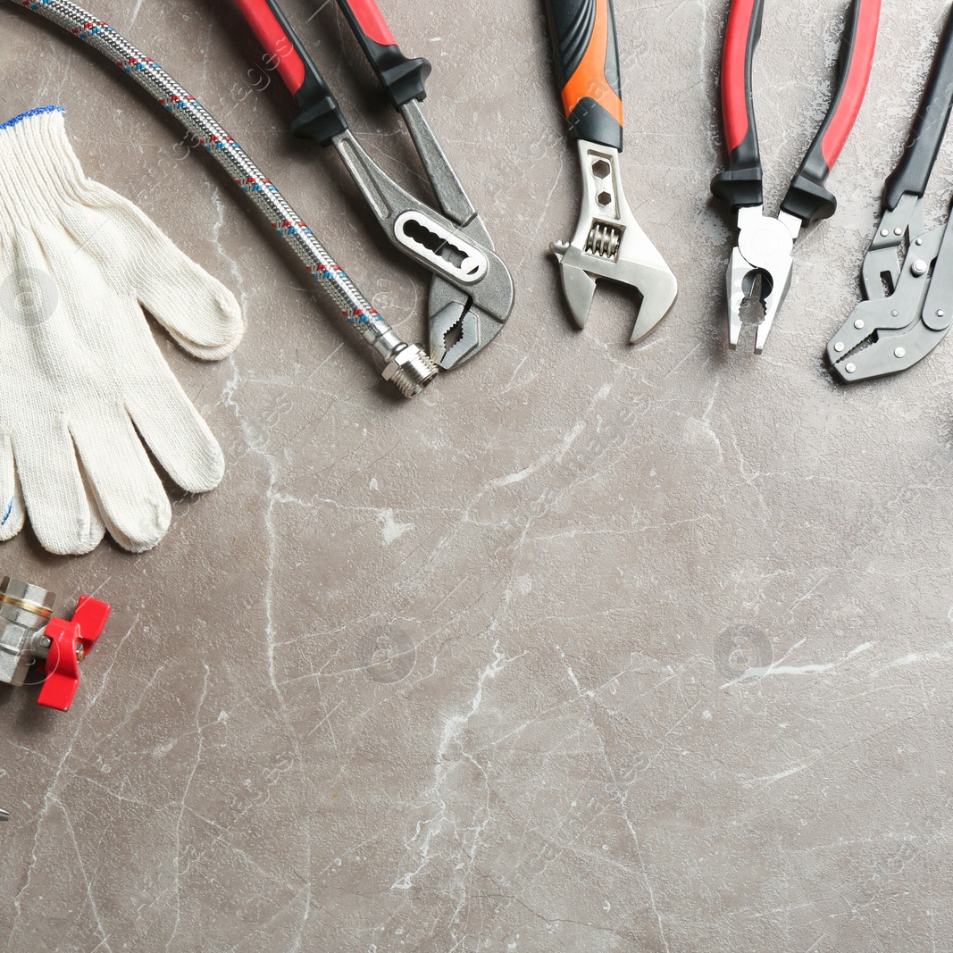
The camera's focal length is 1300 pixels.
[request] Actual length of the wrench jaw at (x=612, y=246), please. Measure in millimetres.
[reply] about 106 mm
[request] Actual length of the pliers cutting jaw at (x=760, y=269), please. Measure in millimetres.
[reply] about 69 mm
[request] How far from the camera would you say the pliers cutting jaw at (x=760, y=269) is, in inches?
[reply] about 25.7 in
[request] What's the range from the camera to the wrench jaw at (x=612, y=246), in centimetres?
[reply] about 66.1 cm
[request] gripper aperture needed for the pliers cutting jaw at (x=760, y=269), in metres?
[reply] about 0.032 m
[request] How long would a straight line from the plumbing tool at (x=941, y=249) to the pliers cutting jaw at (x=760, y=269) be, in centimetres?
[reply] about 9.6 cm
